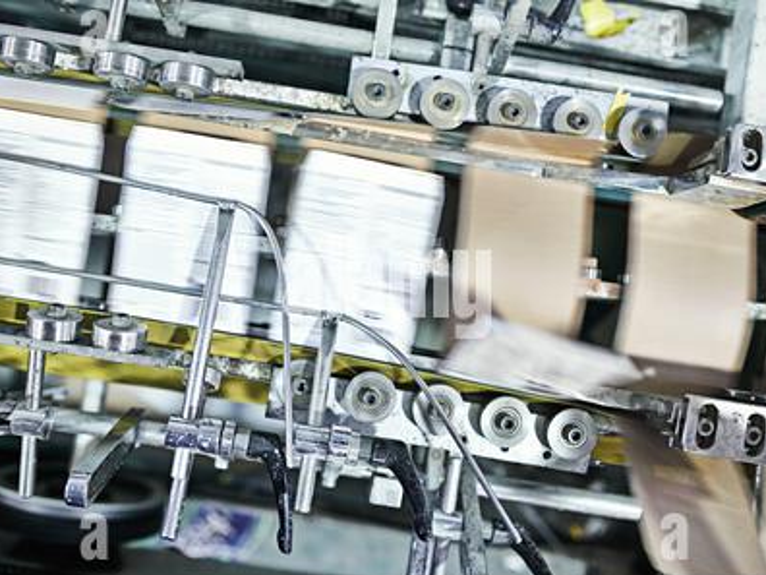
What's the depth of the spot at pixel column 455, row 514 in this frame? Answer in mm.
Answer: 926 millimetres
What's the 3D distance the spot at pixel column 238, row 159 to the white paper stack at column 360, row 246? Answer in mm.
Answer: 107 millimetres
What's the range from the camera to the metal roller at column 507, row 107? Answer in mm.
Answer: 900 millimetres
